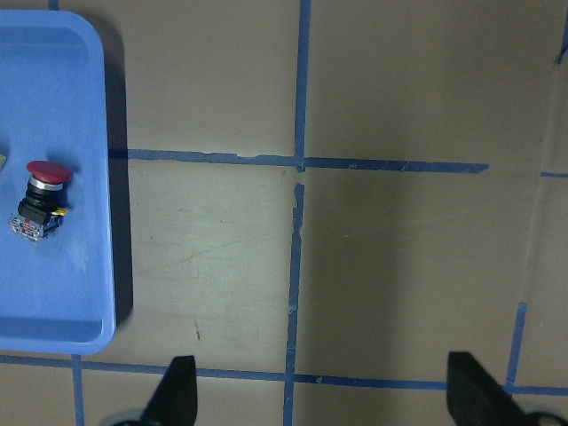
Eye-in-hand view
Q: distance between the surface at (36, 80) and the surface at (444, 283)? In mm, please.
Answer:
457mm.
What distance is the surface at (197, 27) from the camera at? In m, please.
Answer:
0.387m.
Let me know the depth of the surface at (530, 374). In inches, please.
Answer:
17.5in.
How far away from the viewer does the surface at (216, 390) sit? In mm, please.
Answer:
462mm.
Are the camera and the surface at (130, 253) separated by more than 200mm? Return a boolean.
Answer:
True
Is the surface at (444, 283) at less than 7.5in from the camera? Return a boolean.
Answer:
False
